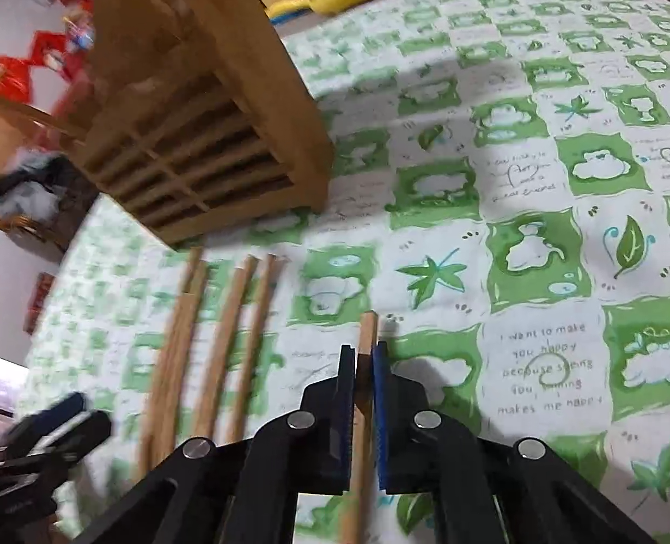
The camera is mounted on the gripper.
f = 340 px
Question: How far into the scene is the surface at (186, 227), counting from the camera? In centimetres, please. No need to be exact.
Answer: 22

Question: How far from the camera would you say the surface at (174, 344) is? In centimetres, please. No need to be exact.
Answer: 19

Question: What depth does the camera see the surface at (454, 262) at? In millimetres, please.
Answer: 135

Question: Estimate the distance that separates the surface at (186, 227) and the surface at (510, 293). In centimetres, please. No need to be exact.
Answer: 20

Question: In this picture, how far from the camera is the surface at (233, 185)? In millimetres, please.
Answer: 179

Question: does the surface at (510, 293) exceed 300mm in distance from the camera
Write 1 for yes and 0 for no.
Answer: 0

